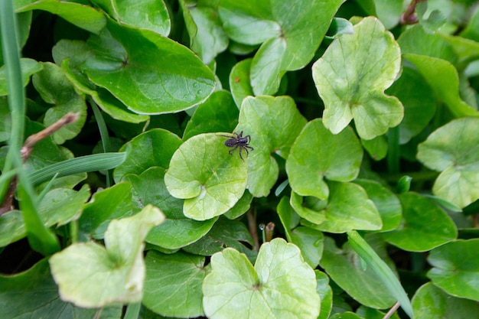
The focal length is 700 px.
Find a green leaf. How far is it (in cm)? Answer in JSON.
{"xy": [148, 70], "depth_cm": 26.6}
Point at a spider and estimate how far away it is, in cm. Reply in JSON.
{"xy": [238, 143], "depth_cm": 25.3}
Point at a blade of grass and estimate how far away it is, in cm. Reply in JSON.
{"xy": [78, 166], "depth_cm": 24.0}
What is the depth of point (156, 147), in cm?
25.6
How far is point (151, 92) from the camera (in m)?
0.26
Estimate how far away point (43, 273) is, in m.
0.23
